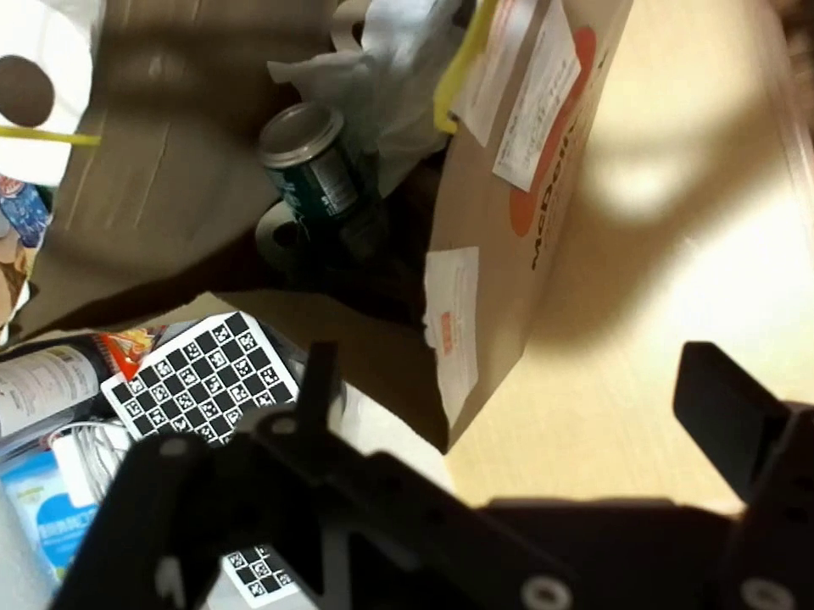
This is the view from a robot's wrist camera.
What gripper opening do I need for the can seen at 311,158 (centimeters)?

4.9 cm.

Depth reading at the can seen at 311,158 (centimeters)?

34.5 cm.

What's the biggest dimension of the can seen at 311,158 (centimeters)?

10.2 cm.

